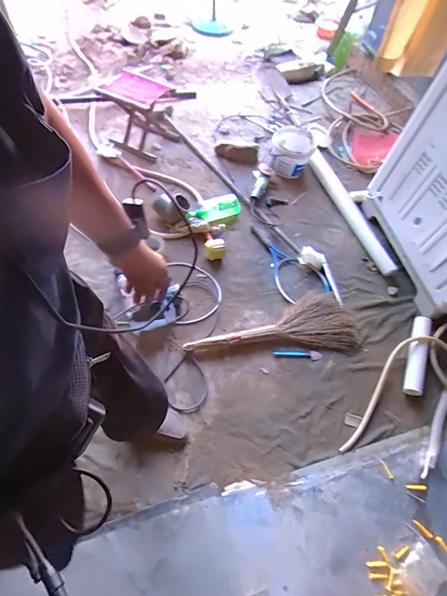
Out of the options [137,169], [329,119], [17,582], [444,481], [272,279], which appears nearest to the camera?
[17,582]

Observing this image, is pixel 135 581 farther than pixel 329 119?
No

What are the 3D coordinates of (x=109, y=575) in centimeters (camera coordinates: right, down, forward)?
(-31.5, 76.8, 88.7)

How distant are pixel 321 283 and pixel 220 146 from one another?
1102 mm

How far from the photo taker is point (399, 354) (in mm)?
1250

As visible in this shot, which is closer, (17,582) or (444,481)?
(17,582)

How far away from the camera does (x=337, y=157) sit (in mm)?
1975

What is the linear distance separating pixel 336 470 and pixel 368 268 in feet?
2.962

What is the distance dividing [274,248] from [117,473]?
1123 mm

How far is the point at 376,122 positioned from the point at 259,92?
844mm

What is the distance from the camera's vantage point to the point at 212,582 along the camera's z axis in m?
0.887

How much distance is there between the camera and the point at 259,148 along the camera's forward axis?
1.869 meters

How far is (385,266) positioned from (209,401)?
1009 mm

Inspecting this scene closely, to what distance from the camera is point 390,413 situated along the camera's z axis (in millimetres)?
1173

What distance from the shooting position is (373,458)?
43.15 inches

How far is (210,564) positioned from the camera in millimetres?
910

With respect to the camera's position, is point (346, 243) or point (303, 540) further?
point (346, 243)

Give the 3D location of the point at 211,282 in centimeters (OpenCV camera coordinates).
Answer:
(-5.3, -7.0, 144.5)

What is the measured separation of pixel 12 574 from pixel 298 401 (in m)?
0.986

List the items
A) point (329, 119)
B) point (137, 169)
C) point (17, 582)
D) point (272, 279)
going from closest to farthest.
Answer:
point (17, 582), point (272, 279), point (137, 169), point (329, 119)

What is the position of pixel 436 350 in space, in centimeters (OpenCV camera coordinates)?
(84.2, 20.7, 126.4)

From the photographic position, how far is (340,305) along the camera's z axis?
1366 mm

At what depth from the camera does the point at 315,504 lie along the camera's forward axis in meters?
1.019
